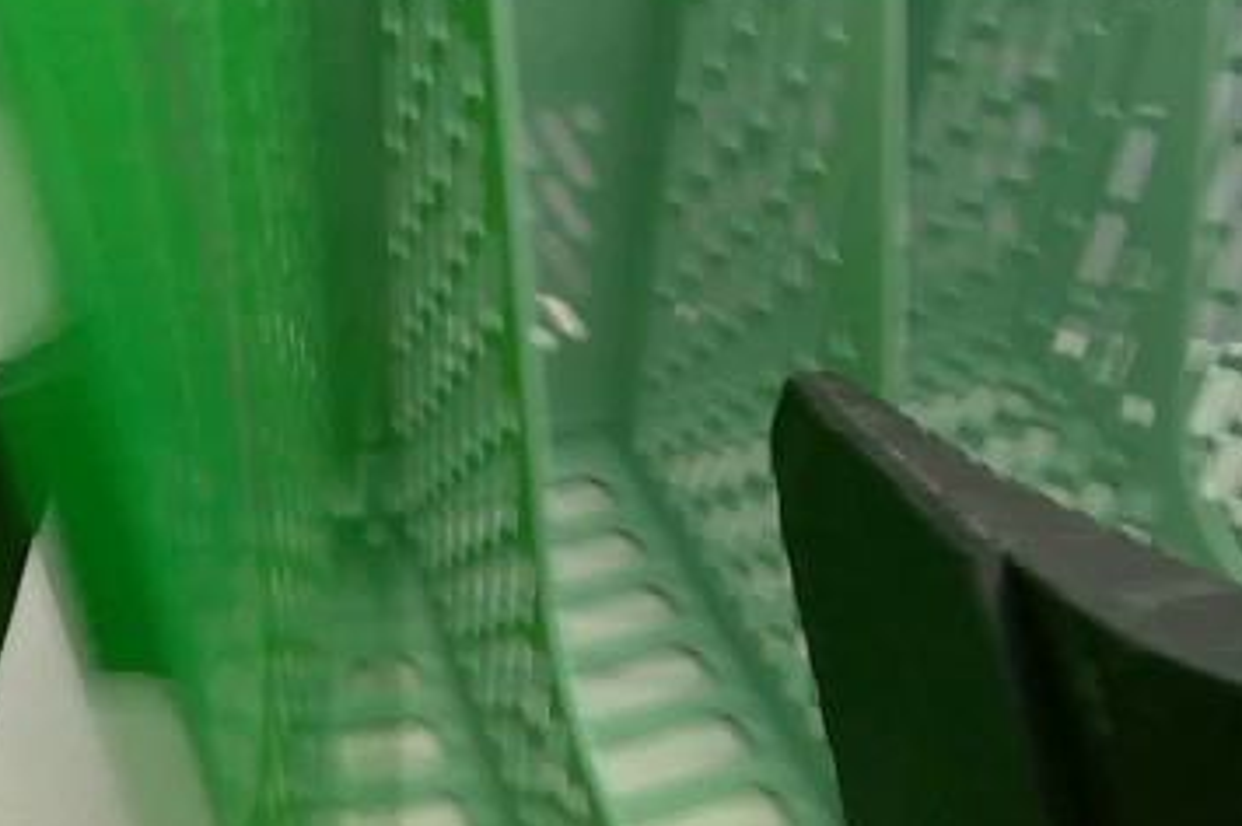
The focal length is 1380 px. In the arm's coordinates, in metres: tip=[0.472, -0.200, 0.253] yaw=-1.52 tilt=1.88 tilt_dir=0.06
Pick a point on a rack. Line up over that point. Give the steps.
Rack: pixel (935, 92)
Where the gripper would land: below the picture
Offset right in the picture ≈ 0.143 m
Offset up in the picture ≈ 0.234 m
Picture right, in the arm's axes = (cos(yaw), sin(yaw)) = (cos(-1.52), sin(-1.52)) = (0.051, -0.999)
Picture up, in the arm's axes = (-sin(yaw), cos(yaw)) = (0.999, 0.051)
Move = offset right · picture right + offset up · picture up = 0.143 · (0.051, -0.999) + 0.234 · (0.999, 0.051) = (0.241, -0.131) m
New position = tip + move = (0.472, -0.200) + (0.241, -0.131) = (0.713, -0.331) m
Distance to move = √(0.241² + (-0.131)²) = 0.274 m
Already lined up (within 0.02 m)? 0.274 ≥ 0.02, so no
